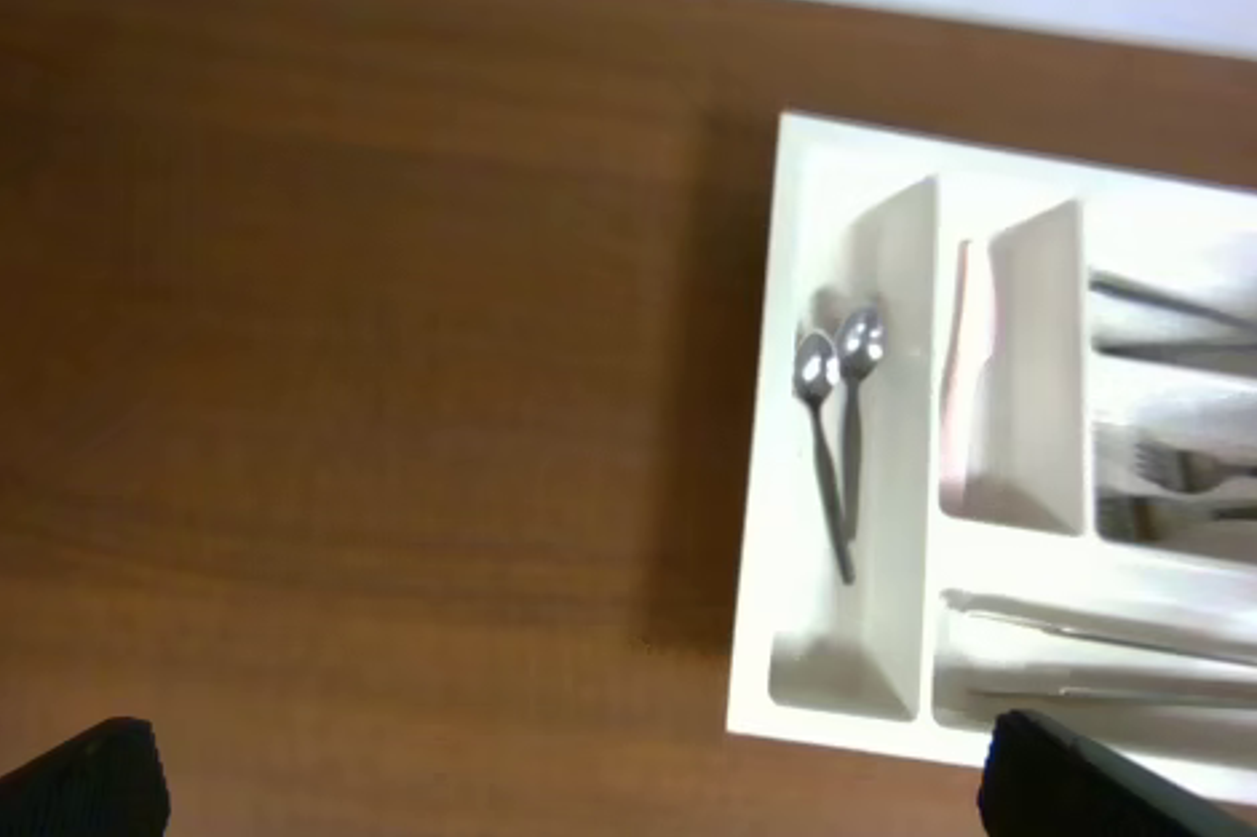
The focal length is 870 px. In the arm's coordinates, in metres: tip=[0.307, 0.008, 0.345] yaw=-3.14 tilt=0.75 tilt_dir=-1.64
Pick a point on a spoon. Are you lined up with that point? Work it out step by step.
Spoon: at (811, 375)
Spot straight below the gripper: (527, 721)
Gap right in the image ≈ 0.151 m
Gap up in the image ≈ 0.185 m
Image right, in the arm's axes = (cos(yaw), sin(yaw)) = (cos(-3.14), sin(-3.14)) = (-1.000, -0.002)
Image up, in the arm's axes = (-sin(yaw), cos(yaw)) = (0.002, -1.000)
Move = gap right * image right + gap up * image up = 0.151 * (-1.000, -0.002) + 0.185 * (0.002, -1.000) = (-0.151, -0.185) m
Target = tip + move = (0.307, 0.008) + (-0.151, -0.185) = (0.156, -0.177) m
Distance to move = sqrt((-0.151)^2 + (-0.185)^2) = 0.239 m
Lined up (within 0.02 m)? 0.239 >= 0.02, so no
